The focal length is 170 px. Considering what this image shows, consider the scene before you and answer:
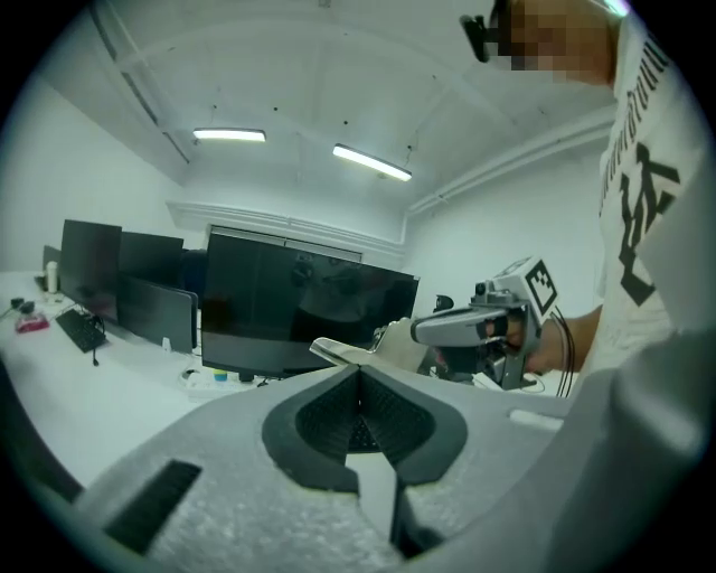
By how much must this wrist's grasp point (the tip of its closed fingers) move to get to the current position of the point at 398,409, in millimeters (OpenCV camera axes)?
(12, 7, -43)

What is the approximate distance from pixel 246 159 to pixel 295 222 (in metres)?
1.855

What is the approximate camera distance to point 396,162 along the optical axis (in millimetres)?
2619

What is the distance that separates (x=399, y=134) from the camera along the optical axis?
79.79 inches

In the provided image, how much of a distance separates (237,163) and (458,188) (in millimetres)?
4247

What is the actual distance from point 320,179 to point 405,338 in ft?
12.082

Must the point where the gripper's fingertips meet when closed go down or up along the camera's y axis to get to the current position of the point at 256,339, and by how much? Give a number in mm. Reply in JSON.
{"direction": "down", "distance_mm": 99}

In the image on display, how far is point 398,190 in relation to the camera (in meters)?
3.353

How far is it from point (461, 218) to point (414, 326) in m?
2.935

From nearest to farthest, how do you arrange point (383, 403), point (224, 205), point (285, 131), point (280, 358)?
point (383, 403), point (280, 358), point (285, 131), point (224, 205)

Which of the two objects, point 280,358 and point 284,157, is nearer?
point 280,358

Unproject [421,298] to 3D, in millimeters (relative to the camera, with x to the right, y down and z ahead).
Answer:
(1209, 309, 3067)

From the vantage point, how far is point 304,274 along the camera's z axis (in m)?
0.419

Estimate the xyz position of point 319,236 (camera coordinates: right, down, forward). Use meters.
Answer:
(-0.755, -0.905, 3.262)

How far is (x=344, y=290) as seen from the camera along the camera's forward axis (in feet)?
1.502

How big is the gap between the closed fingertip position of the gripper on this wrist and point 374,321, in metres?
0.397

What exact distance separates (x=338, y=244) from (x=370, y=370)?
3467 mm

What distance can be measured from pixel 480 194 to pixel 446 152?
2.795ft

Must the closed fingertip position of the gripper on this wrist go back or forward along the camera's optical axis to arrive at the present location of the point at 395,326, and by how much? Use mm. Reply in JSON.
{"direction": "forward", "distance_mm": 85}

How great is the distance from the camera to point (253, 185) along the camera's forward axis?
2.829 m

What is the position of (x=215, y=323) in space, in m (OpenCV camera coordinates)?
(-0.365, 0.109, 0.353)

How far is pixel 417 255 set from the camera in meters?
3.337

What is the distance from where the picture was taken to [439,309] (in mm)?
1756

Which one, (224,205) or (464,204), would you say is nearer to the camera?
(464,204)

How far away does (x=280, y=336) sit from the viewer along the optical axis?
16.26 inches

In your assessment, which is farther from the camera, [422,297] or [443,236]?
[422,297]

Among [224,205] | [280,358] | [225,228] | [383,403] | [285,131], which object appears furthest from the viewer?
[225,228]
